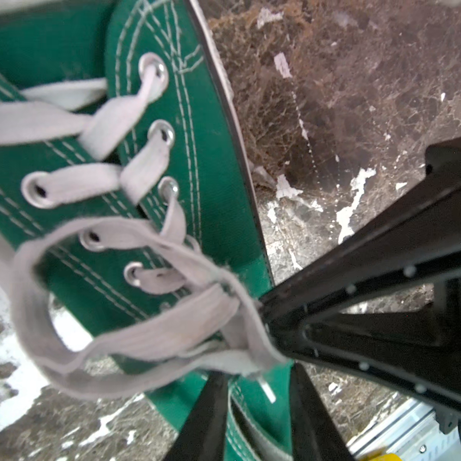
**With respect to the gripper, is the shoe located on the left or on the right?**
From what I can see, left.

**gripper cam: up or down to line up with the shoe?**
Nudge it up.

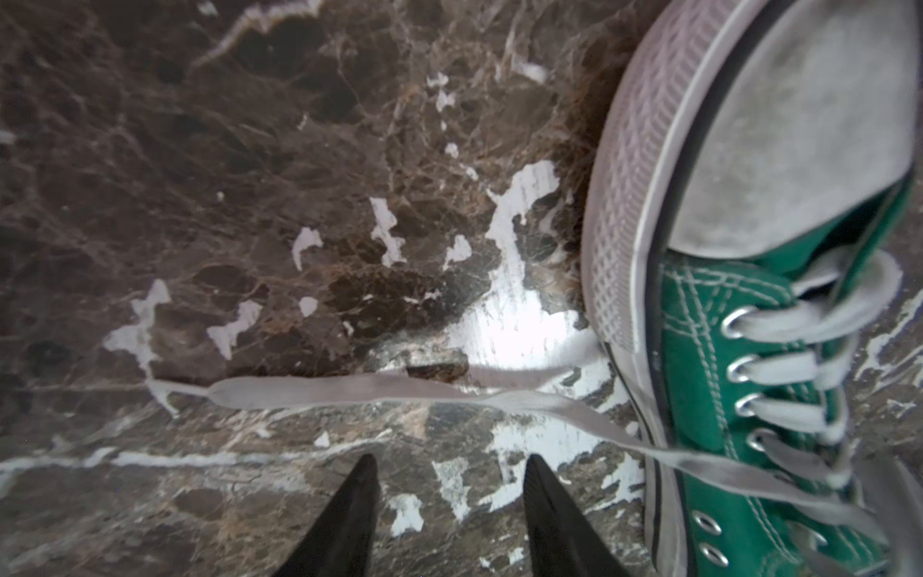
**With respect to the gripper, is the shoe near 751,181 located on the left or on the right?**
From what I can see, right.

**gripper cam: up or down to line up with the shoe near 751,181?**
Nudge it up.

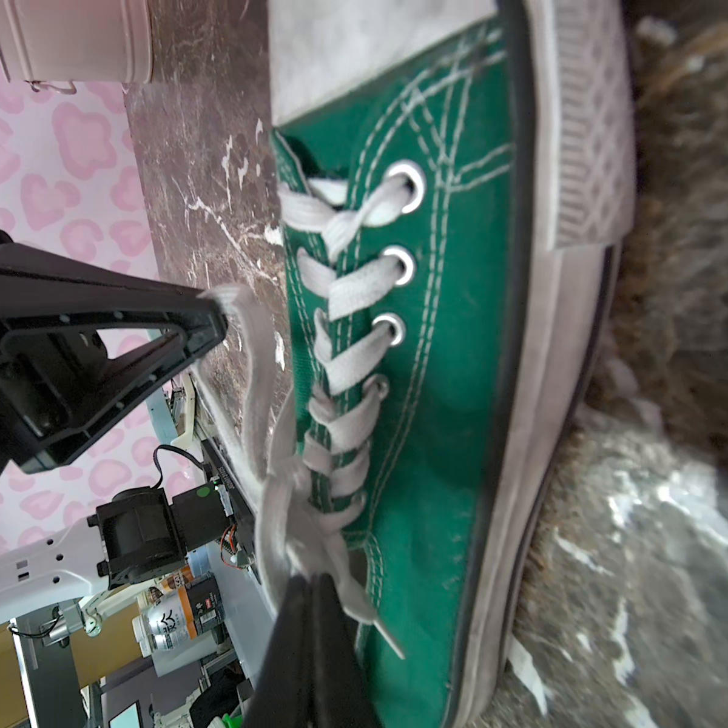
**With respect to the gripper, is the shoe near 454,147 located on the left or on the right?**
From what I can see, right.

**gripper cam: up or down to line up with the shoe?**
Nudge it up.

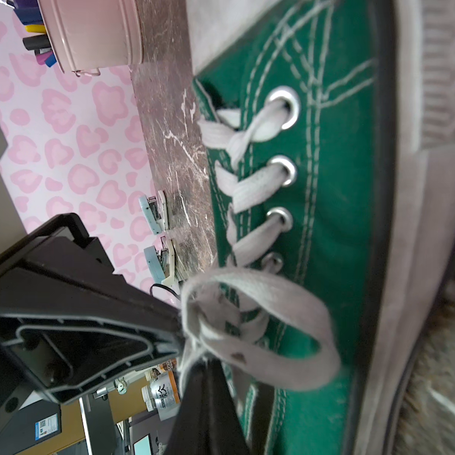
**With respect to the gripper, is the shoe near 352,95 located on the left or on the right?**
From what I can see, right.

**gripper cam: up or down to line up with the shoe near 352,95?**
Nudge it up.

